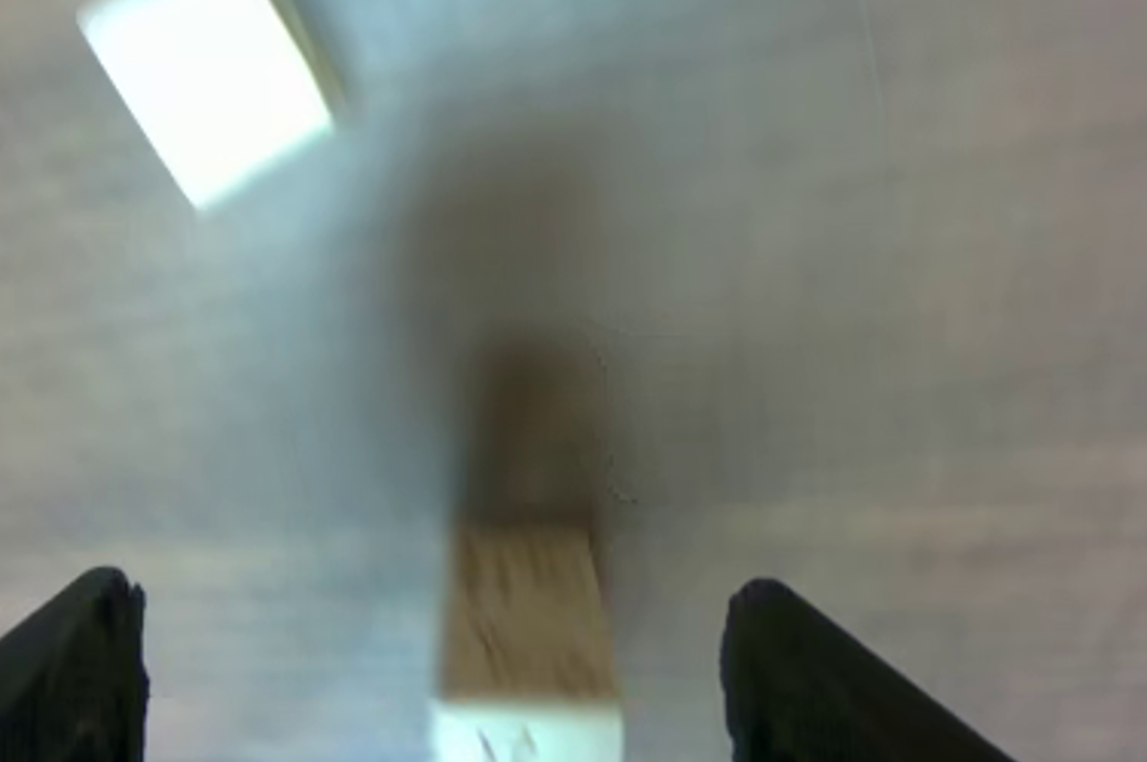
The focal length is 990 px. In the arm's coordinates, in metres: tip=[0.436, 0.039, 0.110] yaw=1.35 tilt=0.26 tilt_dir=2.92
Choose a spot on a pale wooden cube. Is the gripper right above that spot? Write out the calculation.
Pale wooden cube: at (532, 702)
Spot straight below the gripper: (460, 342)
Error right in the picture ≈ 0.012 m
Error up in the picture ≈ -0.046 m
Picture right, in the arm's axes = (cos(yaw), sin(yaw)) = (cos(1.35), sin(1.35)) = (0.219, 0.976)
Picture up, in the arm's axes = (-sin(yaw), cos(yaw)) = (-0.976, 0.219)
Move = error right × picture right + error up × picture up = 0.012 × (0.219, 0.976) + (-0.046) × (-0.976, 0.219) = (0.048, 0.002) m
New position = tip + move = (0.436, 0.039) + (0.048, 0.002) = (0.484, 0.041) m
Length of the move = √(0.048² + 0.002²) = 0.048 m
Lined up (within 0.02 m)? 0.048 ≥ 0.02, so no
